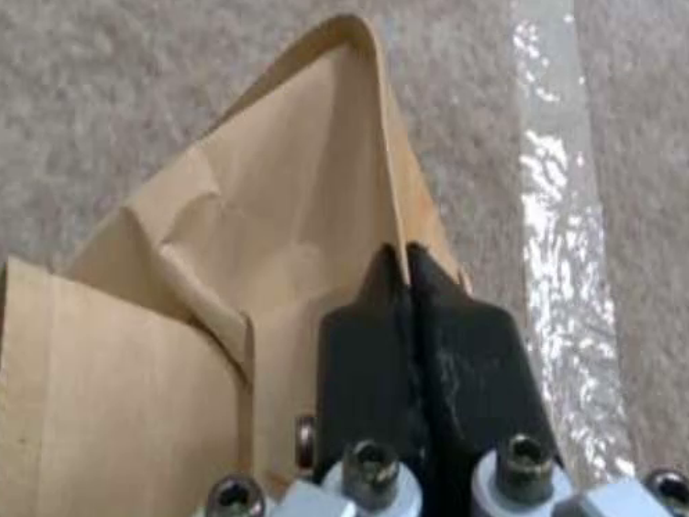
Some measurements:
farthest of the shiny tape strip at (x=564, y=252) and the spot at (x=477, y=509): The shiny tape strip at (x=564, y=252).
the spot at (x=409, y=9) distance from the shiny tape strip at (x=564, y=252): 11.3 centimeters.
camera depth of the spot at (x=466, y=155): 28.5 centimeters.
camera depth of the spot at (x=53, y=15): 23.7 centimeters.
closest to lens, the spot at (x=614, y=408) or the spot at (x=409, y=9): The spot at (x=614, y=408).
